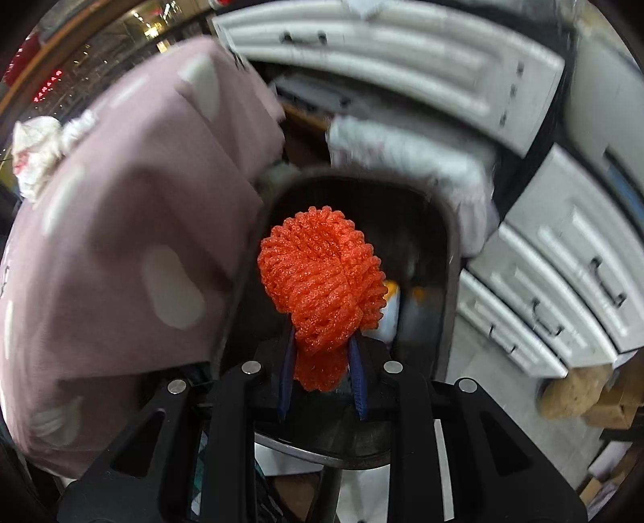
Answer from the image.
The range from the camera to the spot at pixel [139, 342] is 5 inches.
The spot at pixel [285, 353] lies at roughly 3 inches from the camera.
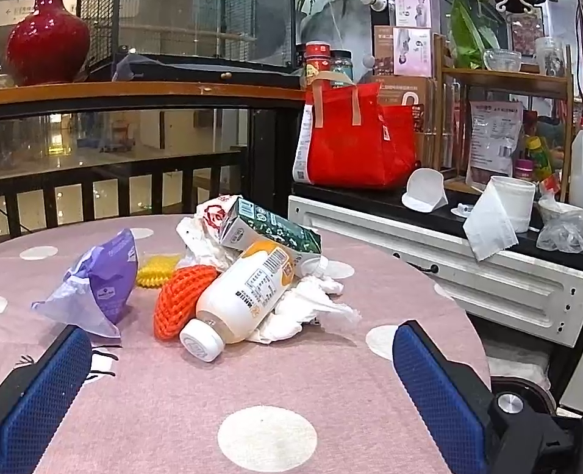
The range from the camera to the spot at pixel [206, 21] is 38 inches.
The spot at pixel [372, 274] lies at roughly 22 inches from the camera.
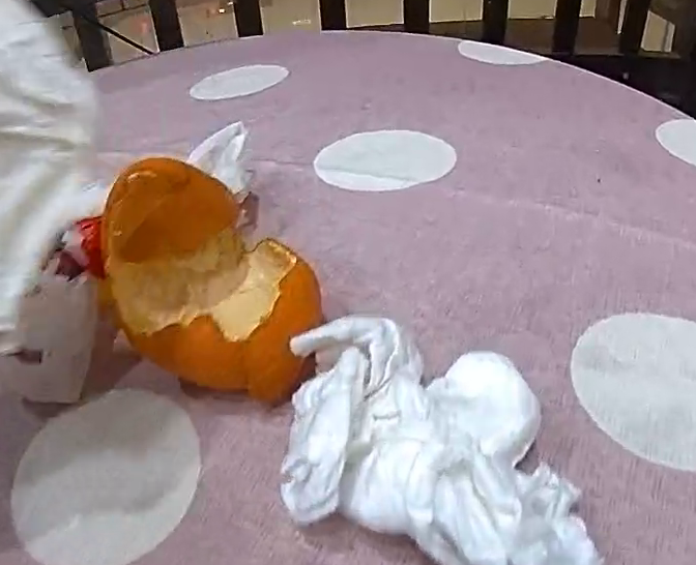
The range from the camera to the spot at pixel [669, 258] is 9 inches.
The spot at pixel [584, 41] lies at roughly 44 inches from the camera.
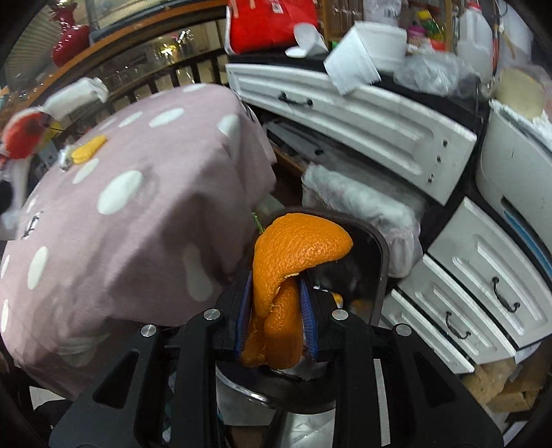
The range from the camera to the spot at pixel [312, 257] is 4 inches.
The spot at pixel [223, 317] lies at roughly 3 inches from the camera.
